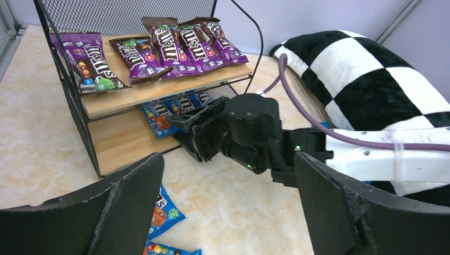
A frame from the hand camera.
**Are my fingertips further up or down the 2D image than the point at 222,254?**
Up.

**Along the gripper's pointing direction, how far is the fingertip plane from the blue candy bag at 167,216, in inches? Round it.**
Approx. 2 inches.

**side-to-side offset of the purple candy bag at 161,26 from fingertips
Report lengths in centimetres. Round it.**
11 centimetres to the left.

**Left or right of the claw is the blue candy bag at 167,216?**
Left.

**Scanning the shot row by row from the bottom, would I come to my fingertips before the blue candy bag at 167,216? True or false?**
False.

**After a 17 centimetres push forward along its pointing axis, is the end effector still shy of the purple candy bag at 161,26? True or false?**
True.

